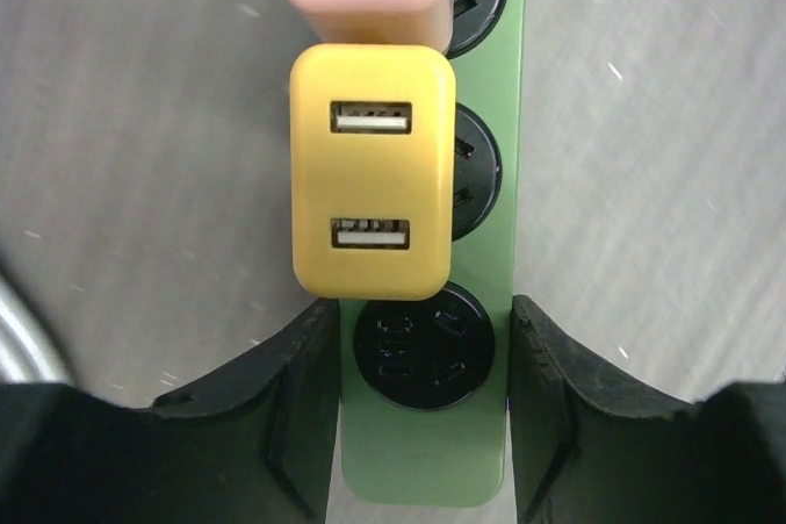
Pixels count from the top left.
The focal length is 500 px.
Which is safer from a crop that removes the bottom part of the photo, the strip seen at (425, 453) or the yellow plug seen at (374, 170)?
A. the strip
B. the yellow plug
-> B. the yellow plug
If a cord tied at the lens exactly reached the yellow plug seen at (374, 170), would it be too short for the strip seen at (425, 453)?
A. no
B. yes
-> B. yes
